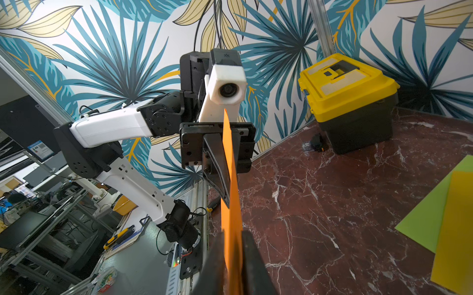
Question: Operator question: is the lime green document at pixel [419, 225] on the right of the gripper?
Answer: yes

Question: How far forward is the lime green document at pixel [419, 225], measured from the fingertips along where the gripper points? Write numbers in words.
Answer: one hundred forty-three millimetres

